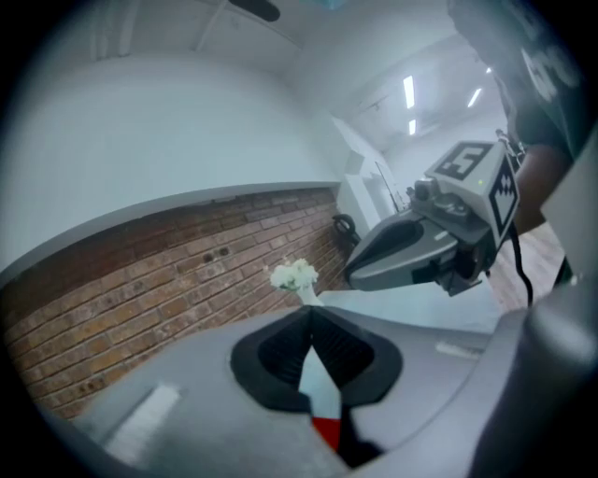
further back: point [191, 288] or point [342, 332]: Point [191, 288].
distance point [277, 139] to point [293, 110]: 25.8 inches.
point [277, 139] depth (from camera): 30.5 inches.
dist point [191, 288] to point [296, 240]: 23.1 inches.
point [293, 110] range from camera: 41.9 inches.
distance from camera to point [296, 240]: 33.1 inches.
